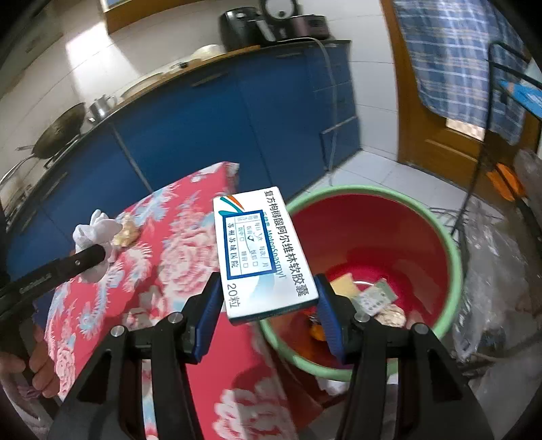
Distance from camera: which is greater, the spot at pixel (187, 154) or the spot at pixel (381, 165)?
Of the spot at pixel (187, 154) and the spot at pixel (381, 165), the camera is farther from the spot at pixel (381, 165).
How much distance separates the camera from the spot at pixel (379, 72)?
From where the picture was taken, the spot at pixel (379, 72) is about 81.3 cm away.
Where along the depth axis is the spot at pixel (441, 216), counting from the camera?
The spot at pixel (441, 216) is at a depth of 77.1 cm.
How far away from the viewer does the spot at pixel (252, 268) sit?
From the lens, the spot at pixel (252, 268) is about 11.3 cm away.
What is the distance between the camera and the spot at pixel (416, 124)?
The range from the camera to the spot at pixel (416, 124) is 85.1 cm.
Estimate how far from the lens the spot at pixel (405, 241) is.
Along the camera's viewing axis, the spot at pixel (405, 241) is 26.9 cm out.
